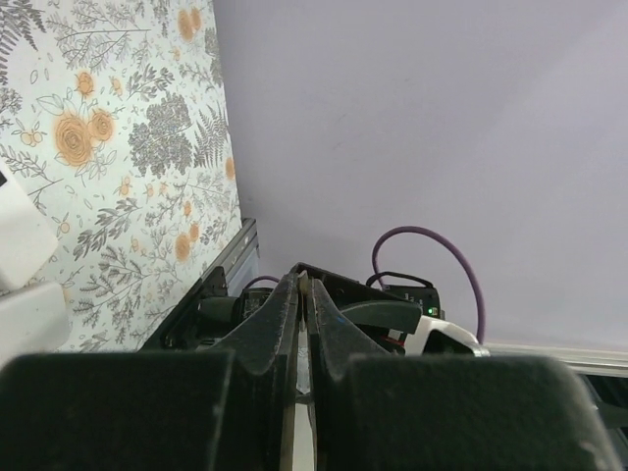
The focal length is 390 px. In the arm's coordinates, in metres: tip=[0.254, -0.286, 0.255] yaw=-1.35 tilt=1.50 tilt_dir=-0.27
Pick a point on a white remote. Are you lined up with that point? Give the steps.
White remote: at (29, 242)
Spot straight below the gripper: left of the image
Gap right in the image ≈ 0.087 m
Gap up in the image ≈ 0.038 m
Image right, in the arm's axes = (cos(yaw), sin(yaw)) = (cos(-1.35), sin(-1.35)) = (0.219, -0.976)
Image up, in the arm's axes = (-sin(yaw), cos(yaw)) = (0.976, 0.219)
Move = gap right * image right + gap up * image up = 0.087 * (0.219, -0.976) + 0.038 * (0.976, 0.219) = (0.056, -0.077) m
Target = tip + move = (0.254, -0.286) + (0.056, -0.077) = (0.310, -0.363) m
Distance to move = sqrt(0.056^2 + (-0.077)^2) = 0.095 m
Lined up (within 0.02 m)? 0.095 >= 0.02, so no
